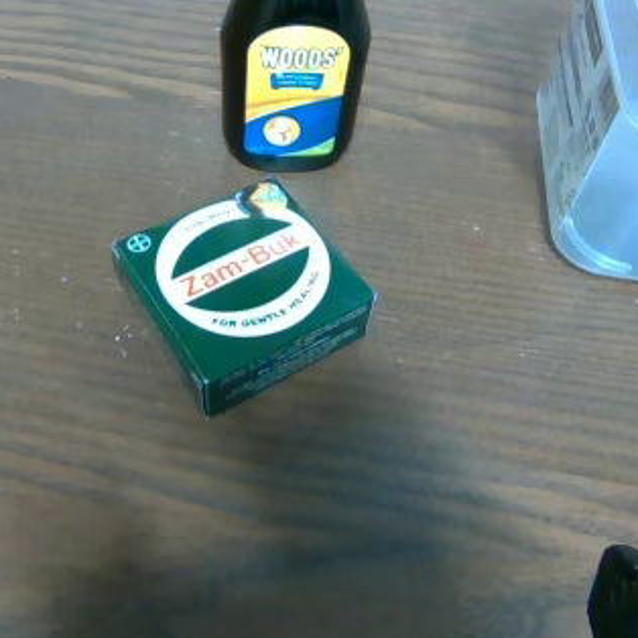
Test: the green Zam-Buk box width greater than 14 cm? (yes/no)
no
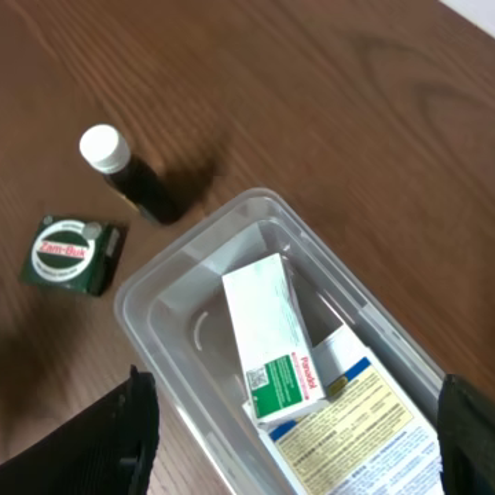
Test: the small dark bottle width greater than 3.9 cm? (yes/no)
no
